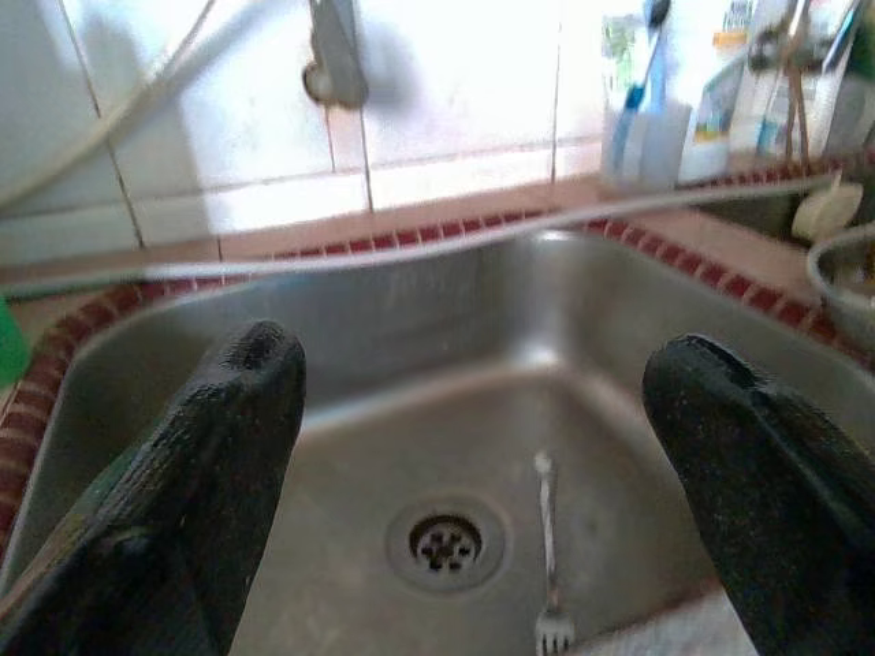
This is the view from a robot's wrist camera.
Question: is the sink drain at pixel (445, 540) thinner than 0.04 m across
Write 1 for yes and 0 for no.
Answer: 0

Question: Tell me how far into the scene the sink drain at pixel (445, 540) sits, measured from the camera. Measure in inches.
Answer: 14.6 in

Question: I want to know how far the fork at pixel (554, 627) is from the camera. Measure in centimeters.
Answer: 32.0 cm

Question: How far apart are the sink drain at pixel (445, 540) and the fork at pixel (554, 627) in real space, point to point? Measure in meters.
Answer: 0.087 m

